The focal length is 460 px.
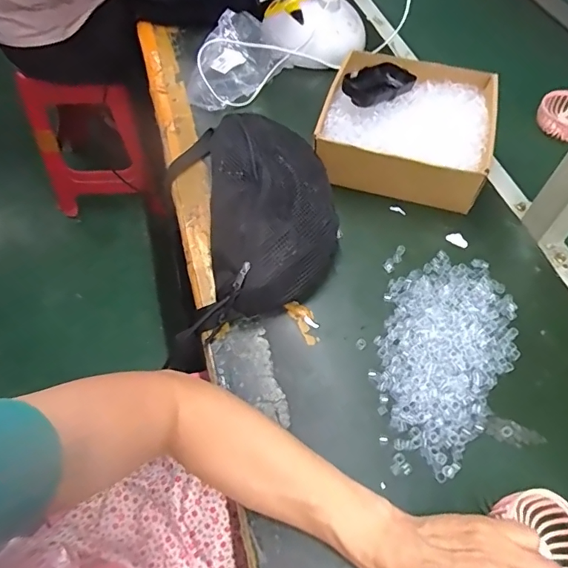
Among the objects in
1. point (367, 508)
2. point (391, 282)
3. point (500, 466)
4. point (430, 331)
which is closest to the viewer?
point (367, 508)

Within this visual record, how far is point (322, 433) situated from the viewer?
0.421 meters

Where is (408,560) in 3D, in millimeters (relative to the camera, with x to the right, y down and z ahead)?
(88, 195, 323)

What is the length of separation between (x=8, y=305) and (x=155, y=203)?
498 mm

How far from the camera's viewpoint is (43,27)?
1.010 metres

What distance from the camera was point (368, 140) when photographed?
21.53 inches

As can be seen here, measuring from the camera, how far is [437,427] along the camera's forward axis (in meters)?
0.417

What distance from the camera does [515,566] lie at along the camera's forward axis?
0.983 ft

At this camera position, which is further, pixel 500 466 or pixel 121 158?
pixel 121 158

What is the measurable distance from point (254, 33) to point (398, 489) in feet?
2.212

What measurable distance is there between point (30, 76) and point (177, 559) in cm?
112.9

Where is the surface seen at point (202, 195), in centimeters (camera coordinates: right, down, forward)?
(-10.0, -11.0, 56.8)

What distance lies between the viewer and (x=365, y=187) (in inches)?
22.61

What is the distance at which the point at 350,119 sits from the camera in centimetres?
56.1

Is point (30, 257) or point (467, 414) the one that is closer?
point (467, 414)

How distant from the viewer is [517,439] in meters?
0.420

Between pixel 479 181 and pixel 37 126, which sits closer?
pixel 479 181

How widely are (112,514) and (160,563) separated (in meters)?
0.076

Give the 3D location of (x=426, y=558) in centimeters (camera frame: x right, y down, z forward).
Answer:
(9.9, 19.1, 31.9)

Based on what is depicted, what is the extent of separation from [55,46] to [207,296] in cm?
85.0

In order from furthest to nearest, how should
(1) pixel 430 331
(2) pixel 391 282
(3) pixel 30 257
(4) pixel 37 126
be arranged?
(3) pixel 30 257 → (4) pixel 37 126 → (2) pixel 391 282 → (1) pixel 430 331

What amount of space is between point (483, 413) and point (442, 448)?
5.5 cm

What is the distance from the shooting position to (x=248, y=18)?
2.401 feet
